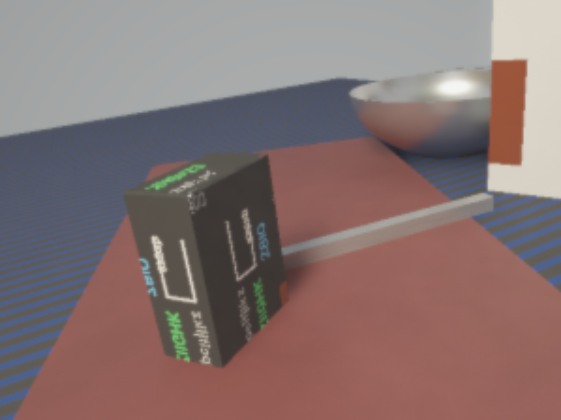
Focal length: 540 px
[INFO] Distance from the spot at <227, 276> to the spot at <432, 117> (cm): 22.0 cm
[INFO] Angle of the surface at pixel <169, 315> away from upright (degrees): 0 degrees
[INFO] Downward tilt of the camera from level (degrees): 19 degrees
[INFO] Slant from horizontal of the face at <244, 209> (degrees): 90 degrees
